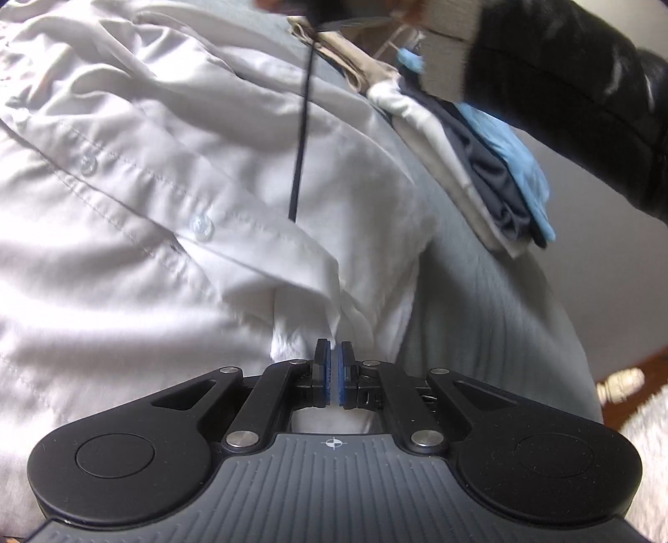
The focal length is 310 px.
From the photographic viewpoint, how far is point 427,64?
12.8 centimetres

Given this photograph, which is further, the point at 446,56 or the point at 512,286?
the point at 512,286

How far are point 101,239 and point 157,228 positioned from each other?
0.034 meters

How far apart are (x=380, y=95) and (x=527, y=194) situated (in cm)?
23.1

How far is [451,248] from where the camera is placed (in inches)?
13.40

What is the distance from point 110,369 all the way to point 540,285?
65.7 cm

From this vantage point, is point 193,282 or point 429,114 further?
point 429,114

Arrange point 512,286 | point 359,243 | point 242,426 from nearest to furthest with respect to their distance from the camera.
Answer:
point 242,426, point 359,243, point 512,286

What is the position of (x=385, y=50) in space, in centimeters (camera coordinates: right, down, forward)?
(20.9, -97.5, 108.6)

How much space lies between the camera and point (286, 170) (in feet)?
0.715

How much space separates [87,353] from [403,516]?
0.136m

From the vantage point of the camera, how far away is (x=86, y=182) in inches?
5.25

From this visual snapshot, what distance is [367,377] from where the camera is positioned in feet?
0.349

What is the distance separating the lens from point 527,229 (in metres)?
0.325

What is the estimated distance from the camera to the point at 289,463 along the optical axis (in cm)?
5.2

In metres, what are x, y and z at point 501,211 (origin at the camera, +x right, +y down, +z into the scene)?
(0.190, -0.073, 0.318)

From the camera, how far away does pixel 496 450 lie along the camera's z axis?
0.052 m

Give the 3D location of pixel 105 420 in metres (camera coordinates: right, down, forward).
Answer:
(-0.057, 0.036, 0.054)

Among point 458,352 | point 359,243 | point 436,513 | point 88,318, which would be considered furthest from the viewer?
point 458,352

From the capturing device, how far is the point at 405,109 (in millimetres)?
347

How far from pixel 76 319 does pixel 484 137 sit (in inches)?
16.05

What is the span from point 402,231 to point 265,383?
0.598 ft

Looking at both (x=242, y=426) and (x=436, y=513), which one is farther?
(x=242, y=426)
